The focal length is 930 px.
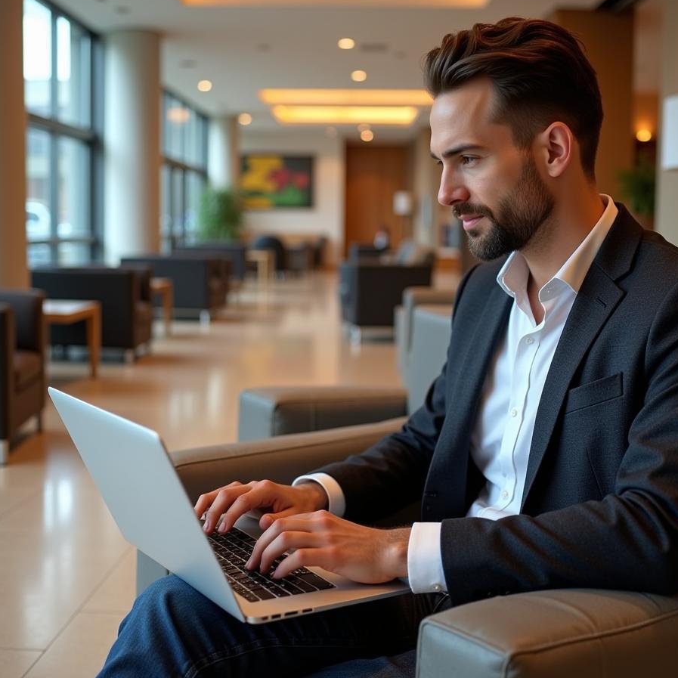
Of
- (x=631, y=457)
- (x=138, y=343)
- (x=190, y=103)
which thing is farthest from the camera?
(x=190, y=103)

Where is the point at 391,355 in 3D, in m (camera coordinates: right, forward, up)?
(0.48, 8.58, -0.15)

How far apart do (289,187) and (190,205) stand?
560cm

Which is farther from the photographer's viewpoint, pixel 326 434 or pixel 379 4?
pixel 379 4

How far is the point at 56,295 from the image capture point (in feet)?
26.2

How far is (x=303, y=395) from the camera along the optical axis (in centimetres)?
268

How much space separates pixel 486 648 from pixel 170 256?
10.2m

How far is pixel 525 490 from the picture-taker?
1.42m

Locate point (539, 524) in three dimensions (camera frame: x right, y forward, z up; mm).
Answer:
(265, 1235, -246)

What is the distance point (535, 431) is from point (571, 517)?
21 centimetres

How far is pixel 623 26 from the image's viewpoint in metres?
9.61

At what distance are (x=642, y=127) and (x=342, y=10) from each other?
822 cm

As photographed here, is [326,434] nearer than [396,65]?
Yes

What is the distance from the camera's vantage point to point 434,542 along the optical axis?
128 cm

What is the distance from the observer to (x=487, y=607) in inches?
42.9

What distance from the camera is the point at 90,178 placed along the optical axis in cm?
1125

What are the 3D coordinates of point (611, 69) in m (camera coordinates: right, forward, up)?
(2.79, 9.59, 2.77)

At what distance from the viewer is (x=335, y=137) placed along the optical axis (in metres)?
22.9

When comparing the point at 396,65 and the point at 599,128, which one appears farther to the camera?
the point at 396,65

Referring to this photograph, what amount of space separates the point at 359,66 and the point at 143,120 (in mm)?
3734

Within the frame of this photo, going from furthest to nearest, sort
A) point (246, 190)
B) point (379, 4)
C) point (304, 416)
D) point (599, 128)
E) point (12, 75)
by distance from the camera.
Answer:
1. point (246, 190)
2. point (379, 4)
3. point (12, 75)
4. point (304, 416)
5. point (599, 128)

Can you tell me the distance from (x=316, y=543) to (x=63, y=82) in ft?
32.0

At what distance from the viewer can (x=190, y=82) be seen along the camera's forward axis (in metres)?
14.6
